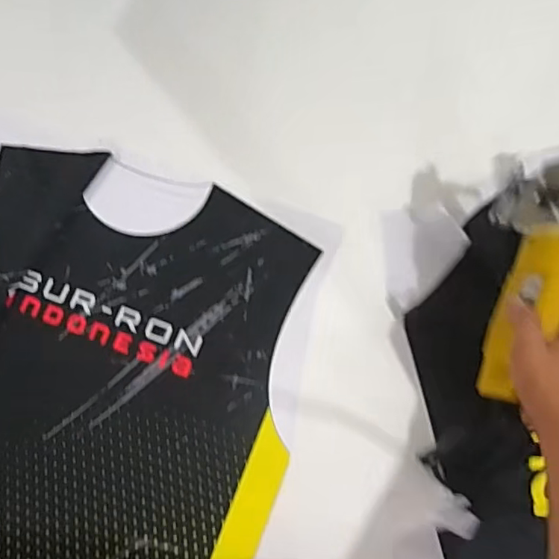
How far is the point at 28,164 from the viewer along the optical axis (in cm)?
68.2

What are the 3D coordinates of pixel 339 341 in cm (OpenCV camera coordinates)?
(6.5, 7.6, 65.2)

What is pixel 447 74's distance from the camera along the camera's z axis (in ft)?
2.783

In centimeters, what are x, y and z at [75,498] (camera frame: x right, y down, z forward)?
(-21.6, 23.1, 52.7)

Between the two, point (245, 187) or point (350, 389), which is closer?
point (350, 389)

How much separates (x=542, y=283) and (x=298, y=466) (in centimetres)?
29.9

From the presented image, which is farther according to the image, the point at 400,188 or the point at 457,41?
the point at 457,41

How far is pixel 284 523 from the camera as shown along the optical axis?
21.81 inches

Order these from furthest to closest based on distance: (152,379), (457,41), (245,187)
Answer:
(457,41)
(245,187)
(152,379)

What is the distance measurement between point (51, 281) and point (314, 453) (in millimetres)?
360

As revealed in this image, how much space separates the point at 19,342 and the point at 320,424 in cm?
35.2

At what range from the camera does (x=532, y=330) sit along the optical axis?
22.65 inches

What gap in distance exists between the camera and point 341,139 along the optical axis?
30.64 inches

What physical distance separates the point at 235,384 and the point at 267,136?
1.086 ft

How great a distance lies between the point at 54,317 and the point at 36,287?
44 millimetres

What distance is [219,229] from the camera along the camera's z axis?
684 mm

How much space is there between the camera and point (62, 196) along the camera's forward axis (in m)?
0.667

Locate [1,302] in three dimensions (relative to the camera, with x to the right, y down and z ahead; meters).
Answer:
(-0.317, 0.025, 0.591)

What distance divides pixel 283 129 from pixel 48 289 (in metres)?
0.364

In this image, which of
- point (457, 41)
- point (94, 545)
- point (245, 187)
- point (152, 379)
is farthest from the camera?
point (457, 41)

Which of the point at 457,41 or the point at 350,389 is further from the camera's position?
the point at 457,41

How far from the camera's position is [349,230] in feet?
2.345

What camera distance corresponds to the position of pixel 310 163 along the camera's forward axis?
2.472ft
